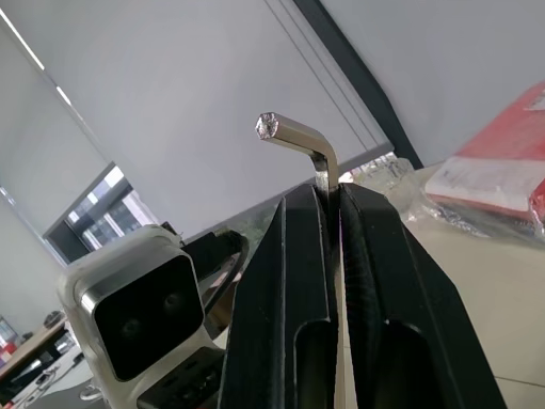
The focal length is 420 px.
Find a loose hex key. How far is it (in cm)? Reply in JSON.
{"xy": [305, 138], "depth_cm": 9.0}
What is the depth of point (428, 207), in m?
0.519
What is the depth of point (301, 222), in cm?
7.7
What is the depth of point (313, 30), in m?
1.032
